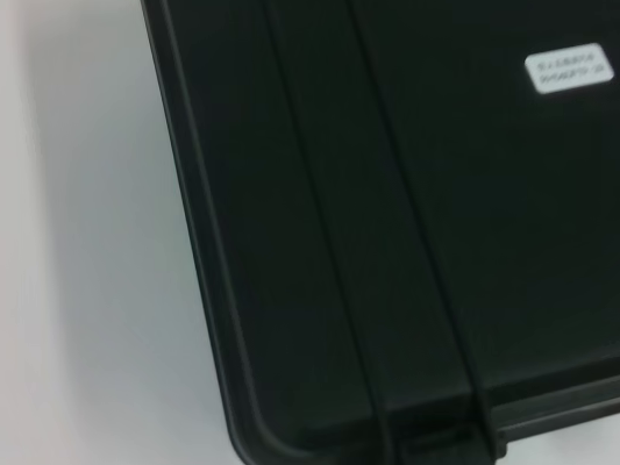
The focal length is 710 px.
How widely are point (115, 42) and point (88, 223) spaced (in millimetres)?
94

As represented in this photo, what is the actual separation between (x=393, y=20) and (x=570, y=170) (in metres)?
0.074

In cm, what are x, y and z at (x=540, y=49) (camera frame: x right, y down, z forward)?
(7.5, -6.0, 23.4)

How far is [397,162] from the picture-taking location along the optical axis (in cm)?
21.2

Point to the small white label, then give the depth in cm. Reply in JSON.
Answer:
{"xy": [568, 66], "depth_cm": 23.2}

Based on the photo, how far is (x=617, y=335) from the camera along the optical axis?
0.193 metres

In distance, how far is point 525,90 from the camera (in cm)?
22.6

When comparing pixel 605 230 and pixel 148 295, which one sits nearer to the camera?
pixel 605 230

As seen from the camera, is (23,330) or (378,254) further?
(23,330)

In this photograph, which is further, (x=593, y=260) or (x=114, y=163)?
(x=114, y=163)

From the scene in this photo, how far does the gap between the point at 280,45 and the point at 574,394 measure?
0.435ft

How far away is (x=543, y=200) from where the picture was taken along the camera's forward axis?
209mm

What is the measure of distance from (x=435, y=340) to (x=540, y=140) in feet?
0.245

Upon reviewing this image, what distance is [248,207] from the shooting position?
7.91 inches

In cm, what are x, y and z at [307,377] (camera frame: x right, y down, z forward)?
(-0.1, 3.7, 18.2)

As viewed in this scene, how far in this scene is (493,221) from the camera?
0.204 metres

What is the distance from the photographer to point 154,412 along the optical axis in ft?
0.923

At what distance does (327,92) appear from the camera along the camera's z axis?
21.8 cm
